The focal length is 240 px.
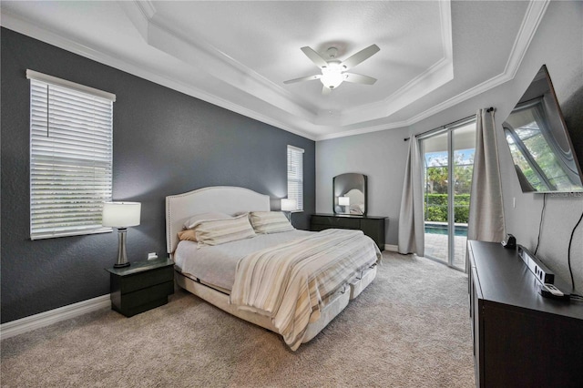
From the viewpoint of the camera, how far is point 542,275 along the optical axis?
52.1 inches

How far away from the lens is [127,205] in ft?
8.05

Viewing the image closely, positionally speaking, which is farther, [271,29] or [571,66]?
[271,29]

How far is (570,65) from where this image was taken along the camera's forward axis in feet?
4.91

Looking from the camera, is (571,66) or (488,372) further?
(571,66)

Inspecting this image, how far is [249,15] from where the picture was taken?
2.36m

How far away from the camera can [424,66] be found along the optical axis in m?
3.29

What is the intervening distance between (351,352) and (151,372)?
1.48 meters

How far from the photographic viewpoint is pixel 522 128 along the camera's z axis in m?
1.77

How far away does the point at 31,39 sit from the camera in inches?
87.0

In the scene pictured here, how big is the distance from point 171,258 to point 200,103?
2294mm

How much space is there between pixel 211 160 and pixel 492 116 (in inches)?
158

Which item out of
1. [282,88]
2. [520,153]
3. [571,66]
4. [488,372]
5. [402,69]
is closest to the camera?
[488,372]

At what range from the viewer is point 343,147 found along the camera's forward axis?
5.84m

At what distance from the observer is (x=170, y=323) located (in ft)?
7.56

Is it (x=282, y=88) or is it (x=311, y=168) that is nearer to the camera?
(x=282, y=88)

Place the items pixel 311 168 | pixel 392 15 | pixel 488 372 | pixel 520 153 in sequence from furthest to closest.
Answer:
pixel 311 168
pixel 392 15
pixel 520 153
pixel 488 372

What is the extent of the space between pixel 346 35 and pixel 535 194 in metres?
2.41

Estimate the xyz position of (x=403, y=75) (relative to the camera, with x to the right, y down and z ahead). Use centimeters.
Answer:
(166, -177, 353)

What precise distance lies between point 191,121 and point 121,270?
2.16 meters

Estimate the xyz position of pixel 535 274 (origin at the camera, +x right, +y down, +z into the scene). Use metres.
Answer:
(1.52, 0.50, 1.49)

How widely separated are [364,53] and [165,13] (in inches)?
79.6

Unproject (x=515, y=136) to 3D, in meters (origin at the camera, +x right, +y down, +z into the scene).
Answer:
(1.83, -0.47, 1.95)
